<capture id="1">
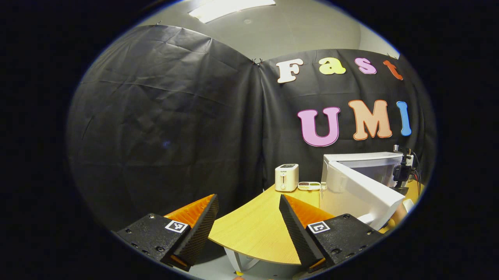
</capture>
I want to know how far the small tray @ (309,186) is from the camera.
The small tray @ (309,186) sits about 64.7 cm away.

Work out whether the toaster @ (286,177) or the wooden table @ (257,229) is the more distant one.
That's the toaster.

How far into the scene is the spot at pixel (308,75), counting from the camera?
Estimated at 78.0 cm.

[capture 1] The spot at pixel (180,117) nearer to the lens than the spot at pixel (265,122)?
yes

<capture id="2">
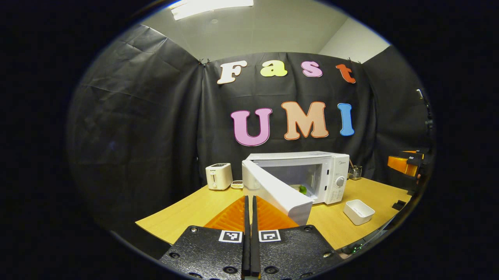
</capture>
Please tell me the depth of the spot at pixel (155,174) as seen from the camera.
It's roughly 49.9 cm from the lens.

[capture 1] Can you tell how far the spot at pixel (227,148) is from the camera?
Roughly 66.0 cm.

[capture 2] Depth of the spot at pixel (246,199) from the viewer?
Around 13.1 cm.

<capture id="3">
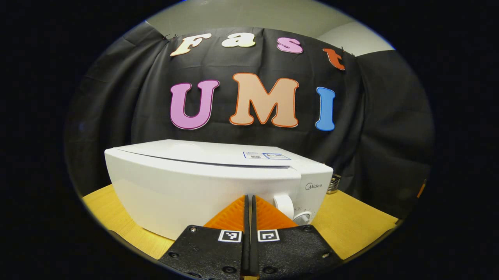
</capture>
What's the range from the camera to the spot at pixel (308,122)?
59.5 cm.

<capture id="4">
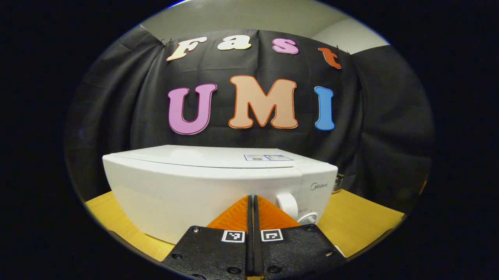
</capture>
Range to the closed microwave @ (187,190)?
Somewhere near 12.7 cm.

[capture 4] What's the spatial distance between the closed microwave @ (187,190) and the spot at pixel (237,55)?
It comes to 76.3 cm.

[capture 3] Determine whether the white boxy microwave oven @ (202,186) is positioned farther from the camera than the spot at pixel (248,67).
no

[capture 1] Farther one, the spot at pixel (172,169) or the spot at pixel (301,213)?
The spot at pixel (172,169) is further away.

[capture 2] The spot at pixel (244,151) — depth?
Looks like 87.2 cm.

